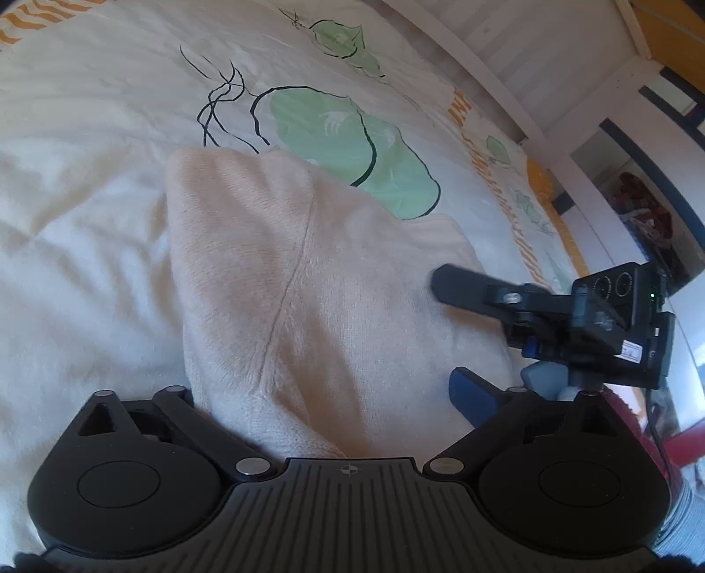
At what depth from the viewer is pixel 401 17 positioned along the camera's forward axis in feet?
2.499

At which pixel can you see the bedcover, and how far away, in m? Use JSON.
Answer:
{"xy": [109, 246], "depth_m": 0.111}

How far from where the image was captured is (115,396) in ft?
0.263

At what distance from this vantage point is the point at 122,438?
0.061 m

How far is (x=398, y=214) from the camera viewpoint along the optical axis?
28.9cm

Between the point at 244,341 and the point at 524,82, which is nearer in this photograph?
the point at 244,341

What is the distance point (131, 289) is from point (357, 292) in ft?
0.316

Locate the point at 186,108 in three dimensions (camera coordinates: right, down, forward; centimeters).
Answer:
(-12.3, -14.2, 19.8)

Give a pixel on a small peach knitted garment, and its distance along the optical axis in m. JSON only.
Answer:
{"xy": [308, 273], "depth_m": 0.135}

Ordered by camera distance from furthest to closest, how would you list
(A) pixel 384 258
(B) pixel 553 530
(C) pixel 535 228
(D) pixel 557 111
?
1. (D) pixel 557 111
2. (C) pixel 535 228
3. (A) pixel 384 258
4. (B) pixel 553 530

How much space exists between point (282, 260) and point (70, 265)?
91mm

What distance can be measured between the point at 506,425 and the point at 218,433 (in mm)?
74

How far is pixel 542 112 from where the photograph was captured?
1059mm

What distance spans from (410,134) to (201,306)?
47.5 cm

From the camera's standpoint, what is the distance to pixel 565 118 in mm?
1061

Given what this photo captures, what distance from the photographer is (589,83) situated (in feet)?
2.955

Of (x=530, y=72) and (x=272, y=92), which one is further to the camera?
(x=530, y=72)

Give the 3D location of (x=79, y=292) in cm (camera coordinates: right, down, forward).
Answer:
(-10.1, -0.1, 9.3)

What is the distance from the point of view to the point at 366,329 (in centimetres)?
13.9
